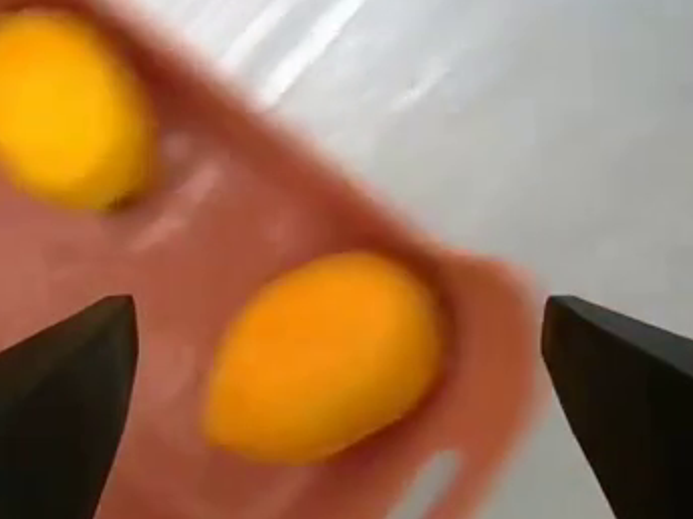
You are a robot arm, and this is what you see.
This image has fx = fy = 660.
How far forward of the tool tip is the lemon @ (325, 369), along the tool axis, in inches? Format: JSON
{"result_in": 2.5}
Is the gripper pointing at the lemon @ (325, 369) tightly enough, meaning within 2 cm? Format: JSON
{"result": false}
